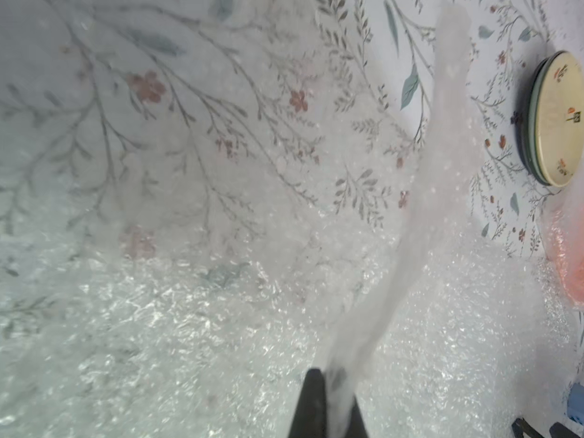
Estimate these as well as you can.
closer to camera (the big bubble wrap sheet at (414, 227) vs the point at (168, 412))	point at (168, 412)
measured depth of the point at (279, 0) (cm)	20
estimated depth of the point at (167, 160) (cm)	18
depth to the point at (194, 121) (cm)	18
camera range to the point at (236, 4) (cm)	19
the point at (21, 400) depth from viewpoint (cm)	16
